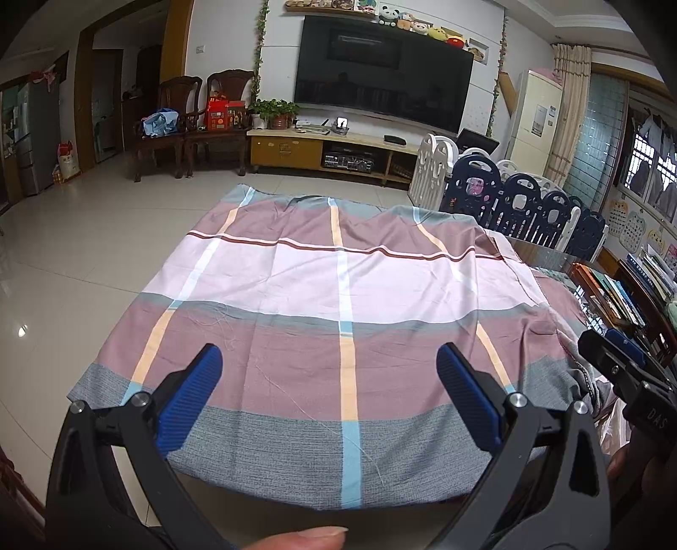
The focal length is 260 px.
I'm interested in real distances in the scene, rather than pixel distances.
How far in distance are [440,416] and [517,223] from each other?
1726 millimetres

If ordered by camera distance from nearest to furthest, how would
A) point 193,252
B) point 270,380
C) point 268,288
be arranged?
point 270,380 → point 268,288 → point 193,252

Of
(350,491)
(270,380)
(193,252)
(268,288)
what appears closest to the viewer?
(350,491)

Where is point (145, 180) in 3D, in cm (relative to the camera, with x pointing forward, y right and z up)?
(195.7, -177.7, 89.0)

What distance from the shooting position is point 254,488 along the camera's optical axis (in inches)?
5.47

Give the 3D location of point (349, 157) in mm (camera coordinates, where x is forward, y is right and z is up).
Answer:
(2064, 183, 974)

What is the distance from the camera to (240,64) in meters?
1.835

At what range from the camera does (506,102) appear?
1.863 metres

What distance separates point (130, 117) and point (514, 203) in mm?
4901

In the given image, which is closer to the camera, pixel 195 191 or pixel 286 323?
pixel 286 323

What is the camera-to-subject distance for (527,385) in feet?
0.730

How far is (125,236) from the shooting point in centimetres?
126.3

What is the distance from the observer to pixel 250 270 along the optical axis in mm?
346

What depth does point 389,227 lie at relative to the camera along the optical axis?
1.612 feet

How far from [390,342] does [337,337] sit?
0.196ft

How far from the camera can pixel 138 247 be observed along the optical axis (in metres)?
1.199

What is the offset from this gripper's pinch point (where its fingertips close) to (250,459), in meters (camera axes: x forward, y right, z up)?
(0.028, -0.061, -0.112)

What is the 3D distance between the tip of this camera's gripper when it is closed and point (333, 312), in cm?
17.3

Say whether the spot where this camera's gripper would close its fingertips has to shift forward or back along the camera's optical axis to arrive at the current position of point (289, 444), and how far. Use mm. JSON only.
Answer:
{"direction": "forward", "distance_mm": 45}

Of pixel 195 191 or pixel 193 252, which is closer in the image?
pixel 193 252

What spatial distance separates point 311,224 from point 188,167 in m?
2.152

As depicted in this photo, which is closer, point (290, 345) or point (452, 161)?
point (290, 345)

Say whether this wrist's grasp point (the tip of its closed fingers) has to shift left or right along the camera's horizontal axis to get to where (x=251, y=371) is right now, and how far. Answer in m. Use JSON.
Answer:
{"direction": "left", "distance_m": 0.072}

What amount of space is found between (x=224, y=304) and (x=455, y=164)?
1437mm

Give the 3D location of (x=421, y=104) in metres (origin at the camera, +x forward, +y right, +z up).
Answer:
(2.010, 0.899, 1.615)

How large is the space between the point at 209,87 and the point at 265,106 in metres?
0.777

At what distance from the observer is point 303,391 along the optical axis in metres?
0.218
